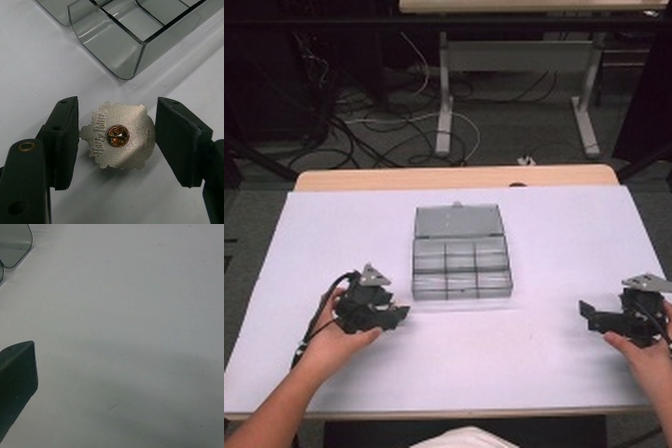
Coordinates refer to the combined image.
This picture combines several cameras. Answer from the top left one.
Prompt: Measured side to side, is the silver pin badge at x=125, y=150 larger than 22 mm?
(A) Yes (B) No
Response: (A) Yes

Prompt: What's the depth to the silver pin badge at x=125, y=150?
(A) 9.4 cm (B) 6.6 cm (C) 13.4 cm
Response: (A) 9.4 cm

